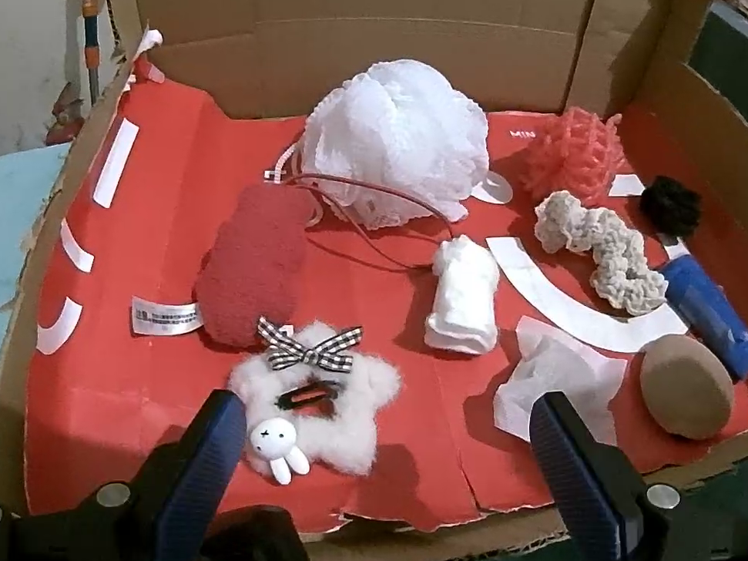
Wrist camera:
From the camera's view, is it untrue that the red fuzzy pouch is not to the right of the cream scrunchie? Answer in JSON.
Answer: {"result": "no"}
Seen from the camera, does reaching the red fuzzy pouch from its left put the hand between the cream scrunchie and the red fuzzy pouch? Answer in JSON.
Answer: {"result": "no"}
